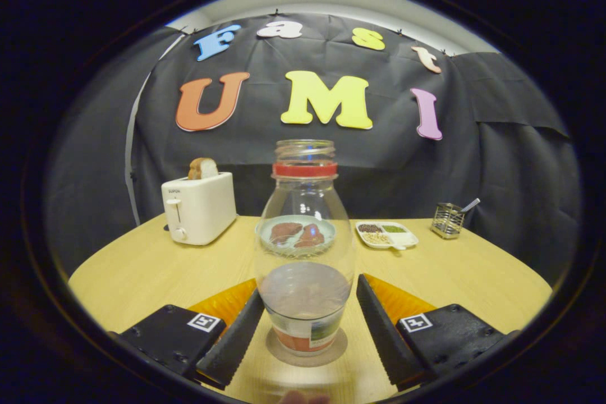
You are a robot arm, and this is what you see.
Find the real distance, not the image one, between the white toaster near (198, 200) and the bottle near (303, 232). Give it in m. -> Roughly 0.326 m.
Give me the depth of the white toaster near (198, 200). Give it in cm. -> The depth is 32.1 cm.
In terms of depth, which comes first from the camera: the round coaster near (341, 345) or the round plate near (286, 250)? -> It looks like the round plate is nearer.
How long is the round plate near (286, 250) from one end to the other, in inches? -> I'd put the round plate near (286, 250) at 1.6 in.
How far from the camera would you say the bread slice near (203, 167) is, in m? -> Estimated at 0.382 m.
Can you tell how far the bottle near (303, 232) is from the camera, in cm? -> 8.9 cm, roughly.
